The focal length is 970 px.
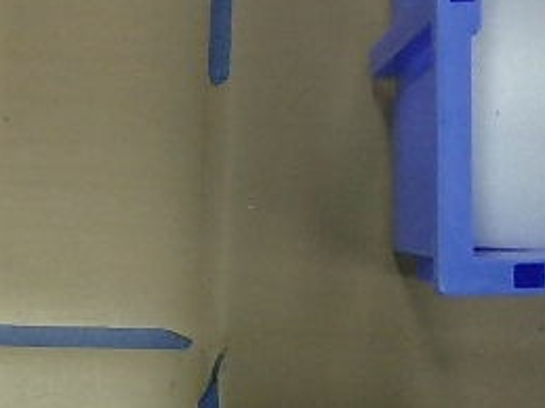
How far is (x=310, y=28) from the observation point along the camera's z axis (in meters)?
0.454

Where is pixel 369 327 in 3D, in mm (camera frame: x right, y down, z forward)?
(44, 57, 450)

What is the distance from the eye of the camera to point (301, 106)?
0.453 m

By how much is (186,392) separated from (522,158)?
18.4 cm

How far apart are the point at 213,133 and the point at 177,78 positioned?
0.098ft

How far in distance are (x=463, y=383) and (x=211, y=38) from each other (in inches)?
7.71

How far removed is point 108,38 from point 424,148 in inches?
5.94

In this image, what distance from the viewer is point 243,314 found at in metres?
0.446

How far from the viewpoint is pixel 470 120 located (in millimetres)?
339

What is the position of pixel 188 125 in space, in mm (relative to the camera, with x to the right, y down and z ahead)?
(-39, -36, 449)

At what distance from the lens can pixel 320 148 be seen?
1.484ft

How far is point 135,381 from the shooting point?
0.442 metres

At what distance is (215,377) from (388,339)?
0.267ft

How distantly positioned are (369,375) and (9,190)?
18.6cm

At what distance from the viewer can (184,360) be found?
0.443 m

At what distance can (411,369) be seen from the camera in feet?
1.478

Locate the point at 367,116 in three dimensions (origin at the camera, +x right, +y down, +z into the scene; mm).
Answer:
(43, -39, 454)

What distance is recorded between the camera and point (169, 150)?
44.8cm
